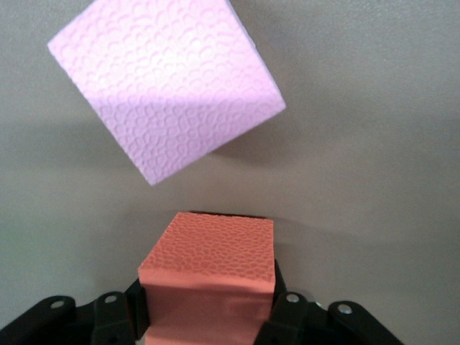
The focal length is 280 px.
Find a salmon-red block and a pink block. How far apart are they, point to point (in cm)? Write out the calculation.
Salmon-red block: at (209, 276), depth ~ 11.4 cm
Pink block: at (167, 85), depth ~ 9.1 cm
Difference across the image ~ 7.2 cm
Depth difference = 11.4 - 9.1 = 2.3 cm
Straight-line distance = sqrt(difference across the image**2 + depth difference**2) = sqrt(7.2**2 + 2.3**2) = 7.6 cm
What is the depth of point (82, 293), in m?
0.220
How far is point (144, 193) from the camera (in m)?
0.179
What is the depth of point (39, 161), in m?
0.181
